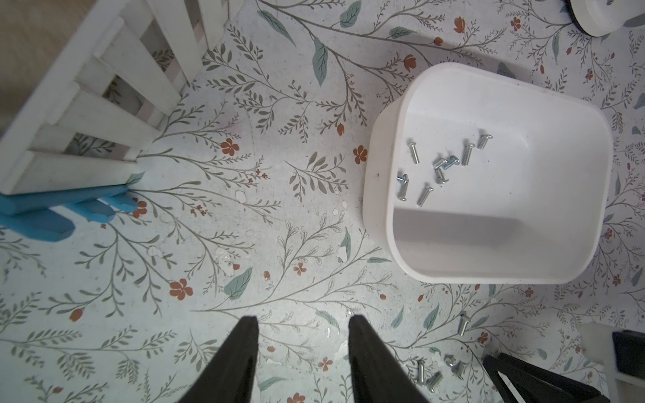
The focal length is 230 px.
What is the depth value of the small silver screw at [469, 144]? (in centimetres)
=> About 24.9 centimeters
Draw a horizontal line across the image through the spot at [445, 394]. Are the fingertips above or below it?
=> Above
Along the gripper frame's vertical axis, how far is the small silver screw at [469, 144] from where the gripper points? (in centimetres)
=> Up by 2.7 centimeters
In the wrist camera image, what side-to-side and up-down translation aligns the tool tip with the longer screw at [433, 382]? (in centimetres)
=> Right by 15.1 centimeters / down by 21.7 centimeters
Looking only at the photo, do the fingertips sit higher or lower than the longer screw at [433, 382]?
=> Higher
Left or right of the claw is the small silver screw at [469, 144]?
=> Right
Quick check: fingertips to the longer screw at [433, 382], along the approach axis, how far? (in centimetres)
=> About 8.7 centimeters
